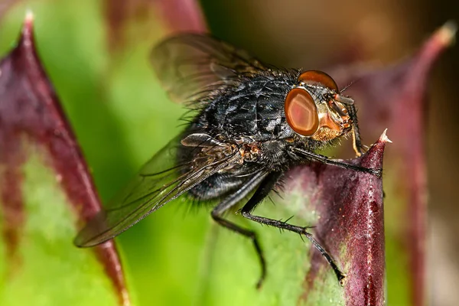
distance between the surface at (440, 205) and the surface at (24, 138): 1 inch.
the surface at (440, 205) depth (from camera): 2 inches.
